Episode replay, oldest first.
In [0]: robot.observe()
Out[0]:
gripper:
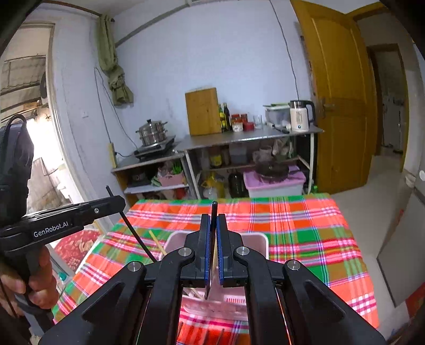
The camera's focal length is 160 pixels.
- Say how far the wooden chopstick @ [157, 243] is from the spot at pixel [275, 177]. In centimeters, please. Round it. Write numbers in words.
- one hundred twenty-three centimetres
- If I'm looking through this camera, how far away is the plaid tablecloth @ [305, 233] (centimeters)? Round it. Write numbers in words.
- thirty-three centimetres
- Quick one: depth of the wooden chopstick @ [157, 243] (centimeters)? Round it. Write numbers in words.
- twenty-two centimetres
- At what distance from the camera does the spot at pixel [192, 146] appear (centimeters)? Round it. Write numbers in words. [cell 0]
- one hundred twenty-three centimetres
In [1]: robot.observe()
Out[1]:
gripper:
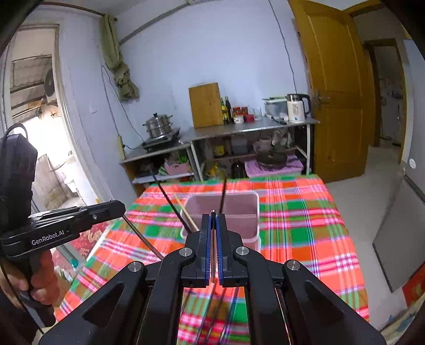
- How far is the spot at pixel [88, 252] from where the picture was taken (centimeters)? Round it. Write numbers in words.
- one hundred twenty-four centimetres
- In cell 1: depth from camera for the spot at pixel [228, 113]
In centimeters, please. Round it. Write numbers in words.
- one hundred fifty-six centimetres
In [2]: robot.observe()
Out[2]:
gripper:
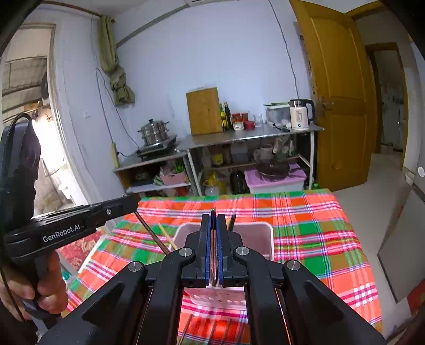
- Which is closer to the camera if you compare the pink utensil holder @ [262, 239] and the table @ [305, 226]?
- the pink utensil holder
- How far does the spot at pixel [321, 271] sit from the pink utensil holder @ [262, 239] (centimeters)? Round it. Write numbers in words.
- seventeen centimetres
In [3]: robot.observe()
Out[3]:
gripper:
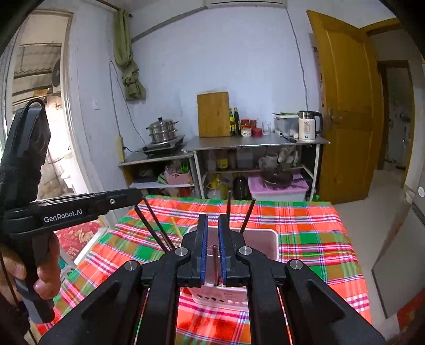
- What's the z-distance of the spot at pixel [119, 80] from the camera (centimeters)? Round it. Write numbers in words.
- one hundred twenty-six centimetres
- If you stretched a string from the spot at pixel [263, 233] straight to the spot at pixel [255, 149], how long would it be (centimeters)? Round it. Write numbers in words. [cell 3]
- one hundred forty-two centimetres
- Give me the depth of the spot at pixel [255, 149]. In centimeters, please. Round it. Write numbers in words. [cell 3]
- one hundred fifty-seven centimetres
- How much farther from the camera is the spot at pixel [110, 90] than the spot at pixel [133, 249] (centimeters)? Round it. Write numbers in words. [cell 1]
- eighty-two centimetres
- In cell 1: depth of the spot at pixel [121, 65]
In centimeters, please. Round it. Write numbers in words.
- one hundred twenty-nine centimetres
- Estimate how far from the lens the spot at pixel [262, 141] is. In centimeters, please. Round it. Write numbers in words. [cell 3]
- one hundred twenty-five centimetres
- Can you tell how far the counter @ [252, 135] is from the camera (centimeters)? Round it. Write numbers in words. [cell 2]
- one hundred nineteen centimetres
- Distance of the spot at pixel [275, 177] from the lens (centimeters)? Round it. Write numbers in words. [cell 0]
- one hundred twenty-eight centimetres
